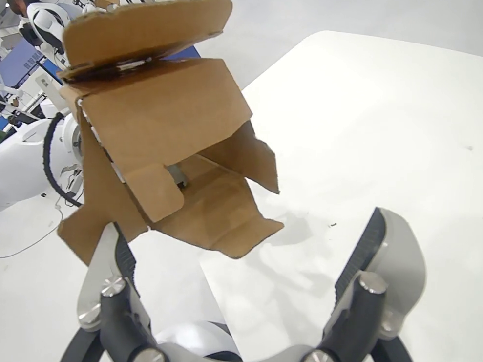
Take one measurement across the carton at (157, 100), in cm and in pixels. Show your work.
True size ≈ 12.4 cm
Opposite edges: (147, 3), (171, 236)
Size in the image = √((171 − 147)² + (236 − 3)²) = 234 px
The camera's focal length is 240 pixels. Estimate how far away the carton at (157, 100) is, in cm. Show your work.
Distance from the camera = focal length × true size / size in the image = 240 × 12.4 / 234 = 12.7 cm
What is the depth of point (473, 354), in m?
0.21
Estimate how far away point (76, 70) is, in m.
0.10
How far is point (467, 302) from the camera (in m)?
0.23
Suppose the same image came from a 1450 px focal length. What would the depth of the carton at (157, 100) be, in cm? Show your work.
Distance from the camera = focal length × true size / size in the image = 1450 × 12.4 / 234 = 76.8 cm
